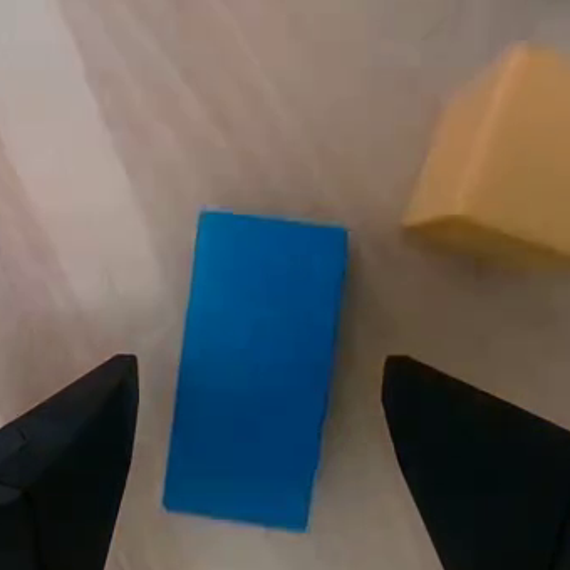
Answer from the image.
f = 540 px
The blue block at (270, 262) measures 2.8 centimetres across.
Based on the photo, the length of the blue block at (270, 262) is estimated at 5.8 centimetres.
The image puts the blue block at (270, 262) at a depth of 10.1 centimetres.
